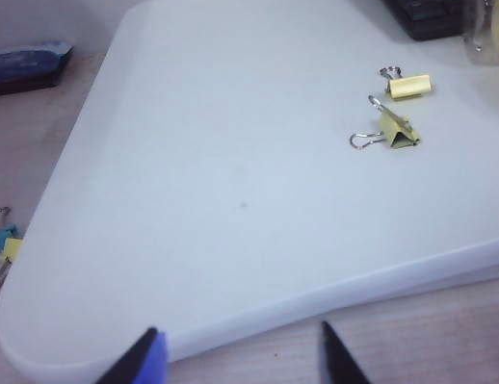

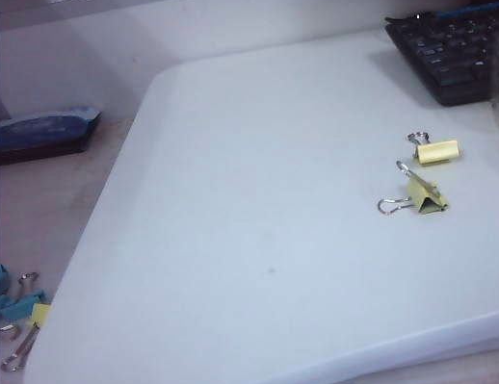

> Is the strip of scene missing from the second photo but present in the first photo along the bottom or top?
bottom
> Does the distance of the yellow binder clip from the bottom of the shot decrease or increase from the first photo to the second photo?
decrease
